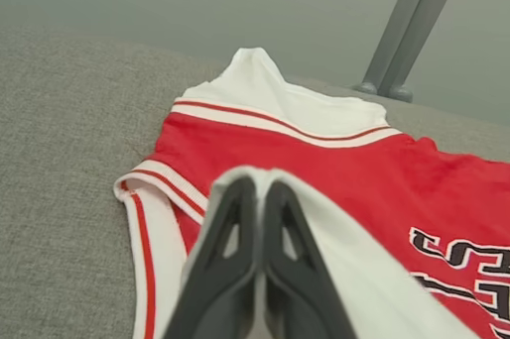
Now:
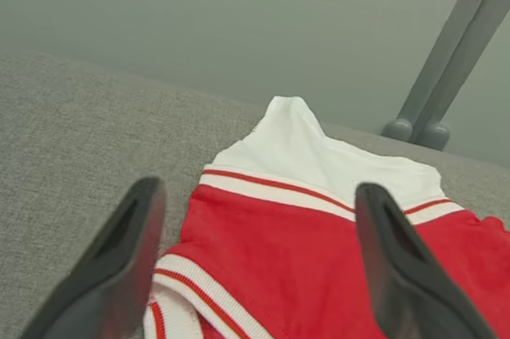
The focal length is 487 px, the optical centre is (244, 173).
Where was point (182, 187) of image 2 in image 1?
[156, 117]
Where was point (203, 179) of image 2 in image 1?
[174, 108]
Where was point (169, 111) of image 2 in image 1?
[143, 60]
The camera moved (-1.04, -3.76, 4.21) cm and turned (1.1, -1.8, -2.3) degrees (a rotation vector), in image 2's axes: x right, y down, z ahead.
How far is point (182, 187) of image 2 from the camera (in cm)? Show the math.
Match in image 1: (156, 117)
Lens distortion: small
With the camera's turn undone = (156, 117) rotated by (-1.1, 1.8, 2.3) degrees = (174, 124)
Parallax in y = 124 − 187 = -63 px
Pixels from centre = 124 − 173 = -49 px
Depth = (focal length × move down − pixels from centre × move ahead) / parallax = (487 × (-3.76) − (-49) × 4.21) / (-63) = (-1831.12 − (-206.29)) / (-63) = -1624.83 / (-63) = 25.8 cm
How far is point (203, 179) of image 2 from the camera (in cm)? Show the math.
Match in image 1: (174, 108)
Lens distortion: small
With the camera's turn undone = (174, 108) rotated by (-1.1, 1.8, 2.3) degrees = (192, 115)
Parallax in y = 115 − 179 = -64 px
Pixels from centre = 115 − 173 = -58 px
Depth = (focal length × move down − pixels from centre × move ahead) / parallax = (487 × (-3.76) − (-58) × 4.21) / (-64) = (-1831.12 − (-244.18)) / (-64) = -1586.94 / (-64) = 24.8 cm
